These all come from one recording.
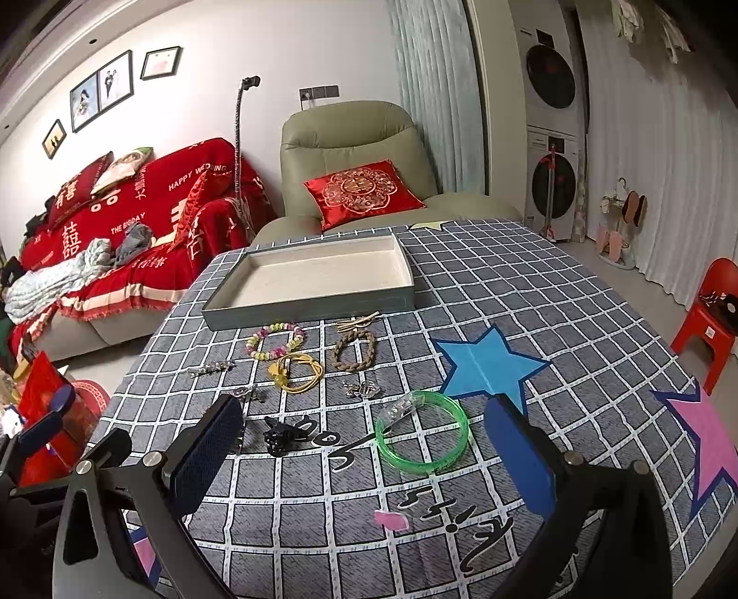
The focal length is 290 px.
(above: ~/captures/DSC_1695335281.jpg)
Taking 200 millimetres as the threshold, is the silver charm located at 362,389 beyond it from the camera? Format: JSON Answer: {"value": true}
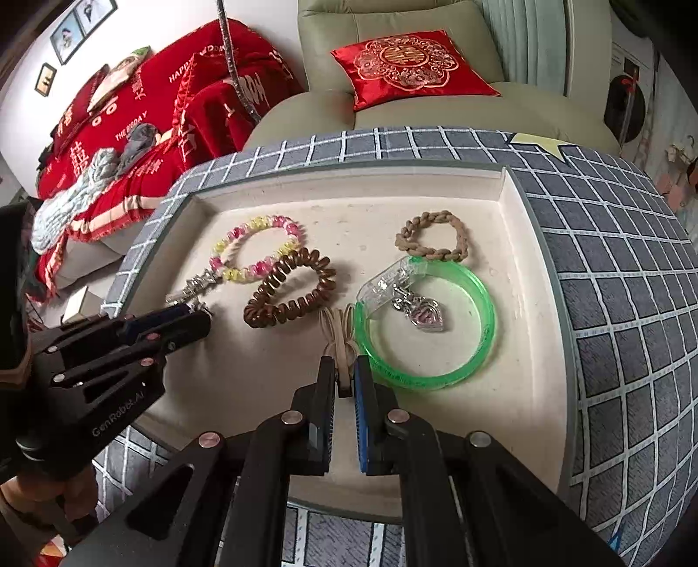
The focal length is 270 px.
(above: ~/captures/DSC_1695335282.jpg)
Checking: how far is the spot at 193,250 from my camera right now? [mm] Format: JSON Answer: {"value_mm": 223}
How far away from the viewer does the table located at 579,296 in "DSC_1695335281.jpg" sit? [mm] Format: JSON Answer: {"value_mm": 350}
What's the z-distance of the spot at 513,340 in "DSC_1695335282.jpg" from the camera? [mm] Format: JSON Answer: {"value_mm": 125}
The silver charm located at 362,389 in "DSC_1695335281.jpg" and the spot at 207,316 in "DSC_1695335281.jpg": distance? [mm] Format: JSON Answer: {"value_mm": 244}
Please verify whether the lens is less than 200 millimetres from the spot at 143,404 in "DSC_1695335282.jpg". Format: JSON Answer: {"value": true}
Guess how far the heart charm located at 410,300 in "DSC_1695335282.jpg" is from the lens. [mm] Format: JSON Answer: {"value_mm": 142}
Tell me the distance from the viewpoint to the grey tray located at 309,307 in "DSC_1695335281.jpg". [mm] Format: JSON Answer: {"value_mm": 349}
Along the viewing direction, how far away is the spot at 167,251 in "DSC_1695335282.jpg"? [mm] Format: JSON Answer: {"value_mm": 207}
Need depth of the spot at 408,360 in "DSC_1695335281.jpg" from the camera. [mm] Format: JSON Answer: {"value_mm": 286}
